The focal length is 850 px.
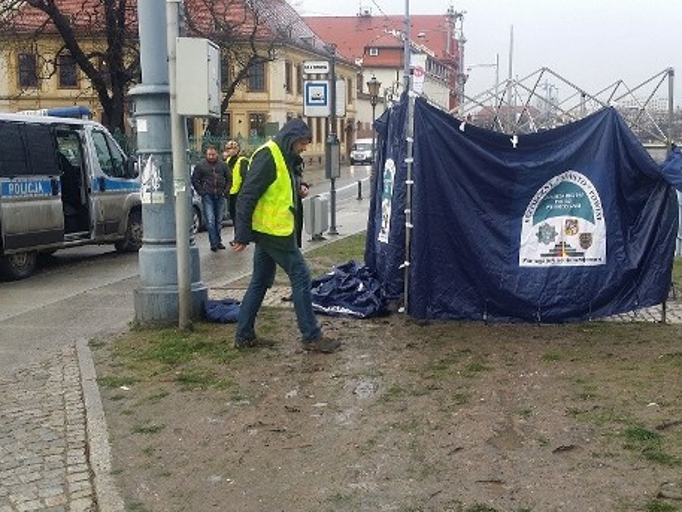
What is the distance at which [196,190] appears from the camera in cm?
1520

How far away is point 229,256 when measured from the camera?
13962 mm

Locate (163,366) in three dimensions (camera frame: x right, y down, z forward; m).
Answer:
(-1.41, 0.88, 6.79)

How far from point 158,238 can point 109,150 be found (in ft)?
21.1

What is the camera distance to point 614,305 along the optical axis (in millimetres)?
7916

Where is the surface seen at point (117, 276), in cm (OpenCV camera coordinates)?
(-318, 30, 1212)

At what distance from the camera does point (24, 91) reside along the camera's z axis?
5085cm

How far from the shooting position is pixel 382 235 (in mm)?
8624

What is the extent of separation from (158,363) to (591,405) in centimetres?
340

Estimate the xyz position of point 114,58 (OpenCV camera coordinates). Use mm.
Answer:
(-6664, -5793, 25073)

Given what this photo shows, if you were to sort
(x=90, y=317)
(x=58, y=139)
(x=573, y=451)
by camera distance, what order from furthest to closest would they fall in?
1. (x=58, y=139)
2. (x=90, y=317)
3. (x=573, y=451)

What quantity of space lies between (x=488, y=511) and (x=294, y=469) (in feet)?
3.79

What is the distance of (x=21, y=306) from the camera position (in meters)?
9.96

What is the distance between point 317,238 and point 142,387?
9742 millimetres

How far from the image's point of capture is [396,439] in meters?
5.08

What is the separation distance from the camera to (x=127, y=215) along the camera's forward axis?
1432 cm

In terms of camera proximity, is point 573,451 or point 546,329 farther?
point 546,329

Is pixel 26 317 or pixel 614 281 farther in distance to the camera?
pixel 26 317

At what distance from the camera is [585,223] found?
25.5ft

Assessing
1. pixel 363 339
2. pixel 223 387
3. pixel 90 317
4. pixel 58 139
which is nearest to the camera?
pixel 223 387

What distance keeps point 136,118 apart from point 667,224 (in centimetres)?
510

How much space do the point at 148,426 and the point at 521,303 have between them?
12.6ft

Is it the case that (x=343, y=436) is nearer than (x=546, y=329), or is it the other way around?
(x=343, y=436)
